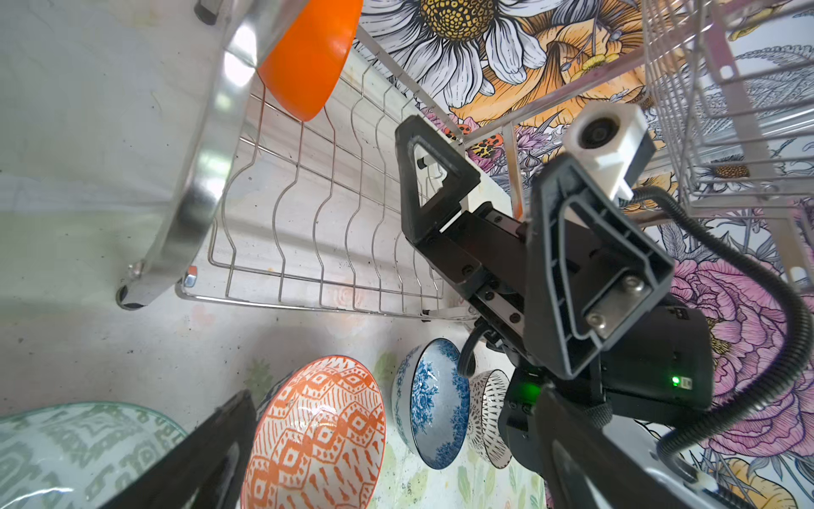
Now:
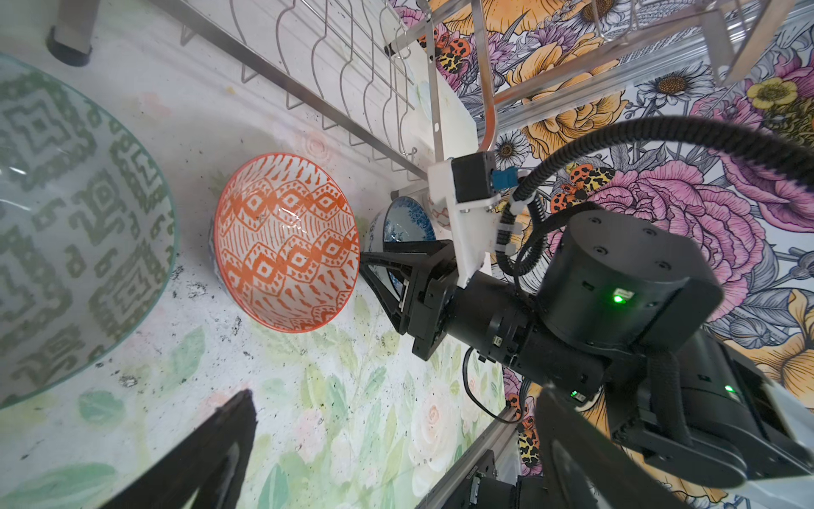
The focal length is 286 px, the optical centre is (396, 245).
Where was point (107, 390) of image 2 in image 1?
out of view
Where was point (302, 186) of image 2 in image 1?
[330, 369]
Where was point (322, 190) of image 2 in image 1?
[350, 371]
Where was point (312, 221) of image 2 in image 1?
[339, 393]
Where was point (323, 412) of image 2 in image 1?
out of view
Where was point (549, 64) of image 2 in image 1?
hidden
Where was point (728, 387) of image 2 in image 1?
out of view
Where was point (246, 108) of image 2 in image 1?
[283, 284]
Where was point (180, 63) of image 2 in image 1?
[227, 265]
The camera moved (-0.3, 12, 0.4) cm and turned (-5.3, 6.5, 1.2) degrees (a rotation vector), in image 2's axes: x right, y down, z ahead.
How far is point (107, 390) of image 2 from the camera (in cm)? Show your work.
Match in image 1: out of view, so can't triangulate
Estimated depth ~ 15.4 cm
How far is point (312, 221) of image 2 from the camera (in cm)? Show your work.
Match in image 1: (339, 393)
Lens distortion: small, but non-square pixels can throw off triangulation
Estimated depth ~ 25.3 cm
